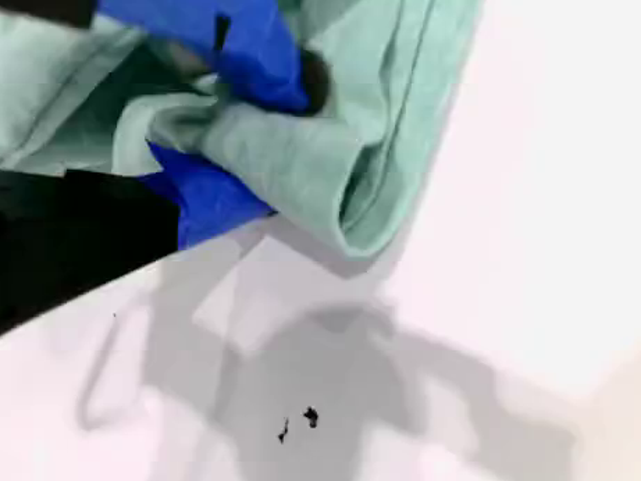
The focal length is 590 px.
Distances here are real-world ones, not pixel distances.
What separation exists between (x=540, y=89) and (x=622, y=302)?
0.03 meters

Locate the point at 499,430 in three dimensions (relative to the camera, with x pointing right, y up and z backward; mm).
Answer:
(22, -25, -75)

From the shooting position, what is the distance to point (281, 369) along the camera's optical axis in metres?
0.09

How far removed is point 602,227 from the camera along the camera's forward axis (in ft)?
0.22

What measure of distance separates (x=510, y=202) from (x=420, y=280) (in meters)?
0.02

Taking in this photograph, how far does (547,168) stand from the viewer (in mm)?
70

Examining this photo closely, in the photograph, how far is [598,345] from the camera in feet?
0.23

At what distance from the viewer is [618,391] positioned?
6.8 cm

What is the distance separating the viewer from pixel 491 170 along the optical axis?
7.4 cm

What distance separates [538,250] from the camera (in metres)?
0.07

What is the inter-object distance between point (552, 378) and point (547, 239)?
0.02 m

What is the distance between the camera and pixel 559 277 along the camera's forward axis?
7.0 centimetres

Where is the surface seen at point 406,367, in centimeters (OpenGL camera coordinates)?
(1.2, -1.9, -8.2)

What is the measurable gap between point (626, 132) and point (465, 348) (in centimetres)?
3.4
